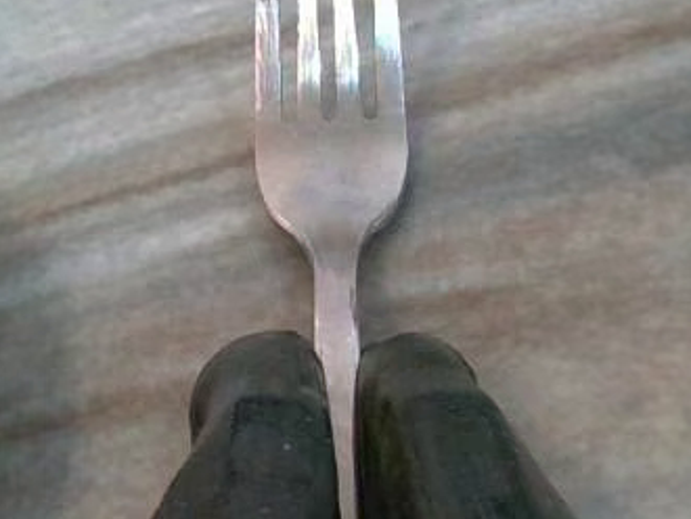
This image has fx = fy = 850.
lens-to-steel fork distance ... 0.138 metres.
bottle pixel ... Bottle not visible.
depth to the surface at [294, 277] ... 0.123 metres.
